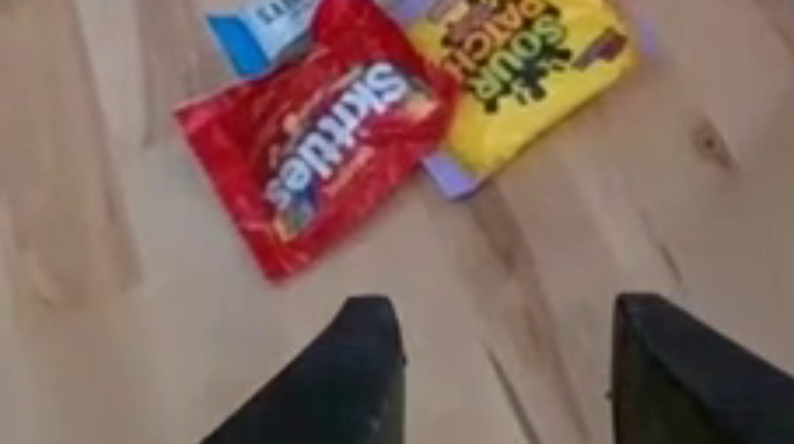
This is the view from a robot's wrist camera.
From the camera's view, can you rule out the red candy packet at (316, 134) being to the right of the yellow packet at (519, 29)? yes
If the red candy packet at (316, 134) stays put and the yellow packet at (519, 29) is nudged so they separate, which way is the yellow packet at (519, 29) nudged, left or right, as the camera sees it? right
